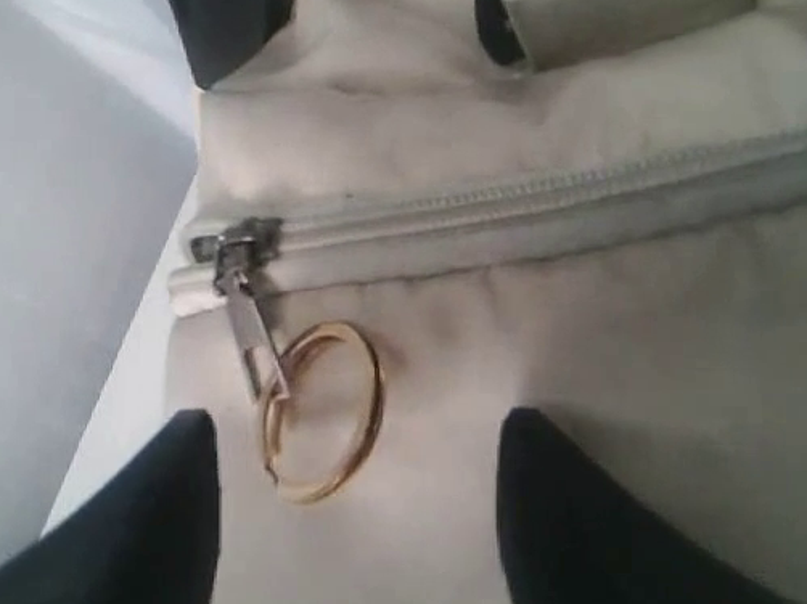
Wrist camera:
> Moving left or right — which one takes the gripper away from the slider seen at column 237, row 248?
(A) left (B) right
B
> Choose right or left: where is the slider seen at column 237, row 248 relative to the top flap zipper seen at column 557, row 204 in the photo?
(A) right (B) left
B
